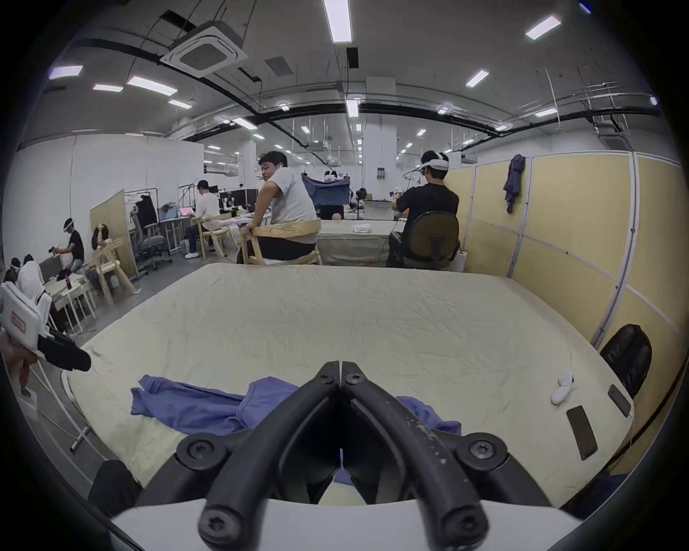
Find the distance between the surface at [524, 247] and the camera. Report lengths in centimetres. 118.8 centimeters
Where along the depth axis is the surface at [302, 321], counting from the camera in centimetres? 63.6 centimeters
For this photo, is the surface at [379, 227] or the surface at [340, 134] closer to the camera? the surface at [379, 227]
